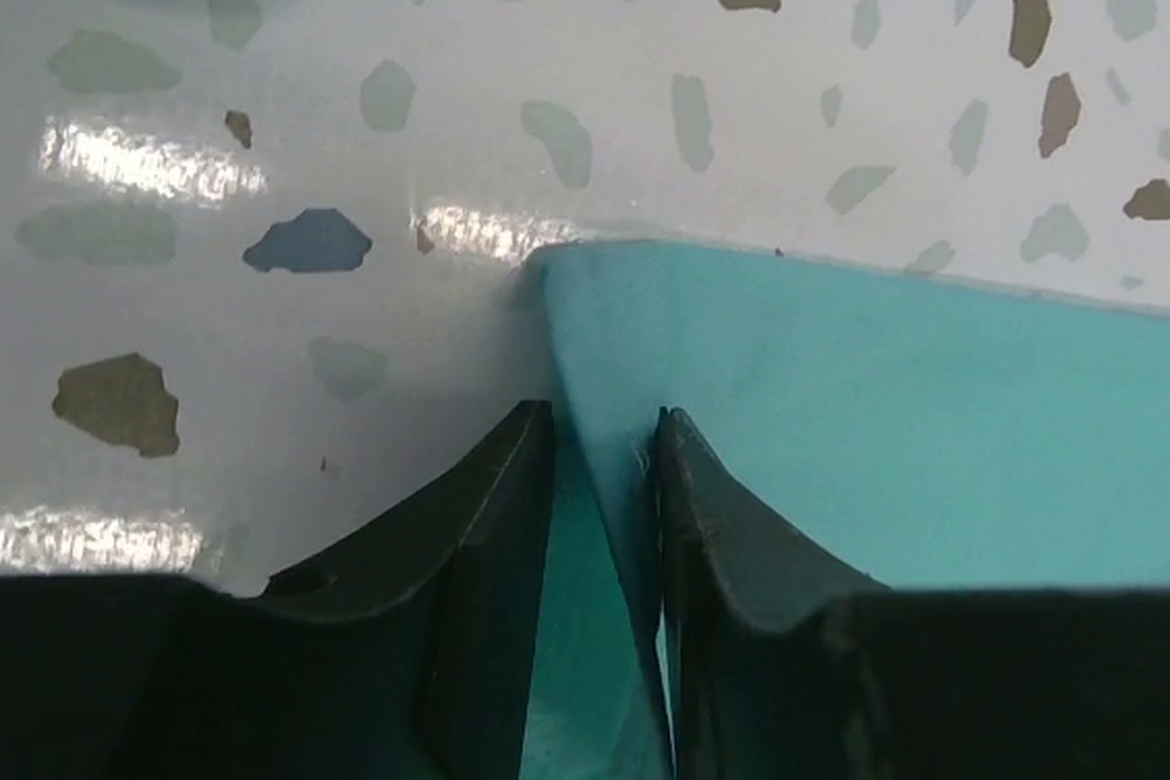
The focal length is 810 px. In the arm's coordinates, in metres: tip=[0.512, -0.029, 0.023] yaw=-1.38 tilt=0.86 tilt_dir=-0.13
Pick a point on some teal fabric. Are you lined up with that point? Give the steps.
Teal fabric: pixel (946, 428)
Going straight down, the gripper lands at: (596, 417)
Error right in the image ≈ 0.084 m
Error up in the image ≈ -0.008 m
Image right, in the arm's axes = (cos(yaw), sin(yaw)) = (cos(-1.38), sin(-1.38)) = (0.190, -0.982)
Image up, in the arm's axes = (-sin(yaw), cos(yaw)) = (0.982, 0.190)
Move = error right · image right + error up · image up = 0.084 · (0.190, -0.982) + (-0.008) · (0.982, 0.190) = (0.008, -0.084) m
New position = tip + move = (0.512, -0.029) + (0.008, -0.084) = (0.520, -0.113) m
Distance to move = √(0.008² + (-0.084)²) = 0.084 m
Lined up (within 0.02 m)? 0.084 ≥ 0.02, so no
